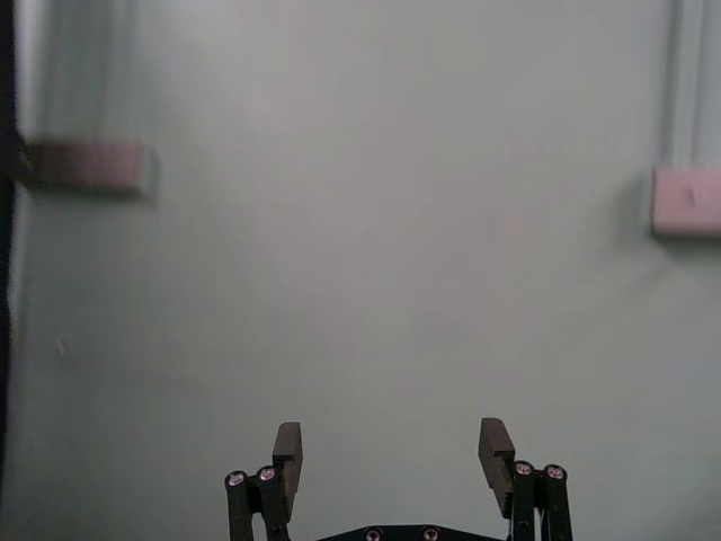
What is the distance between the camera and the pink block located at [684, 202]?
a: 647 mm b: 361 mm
a
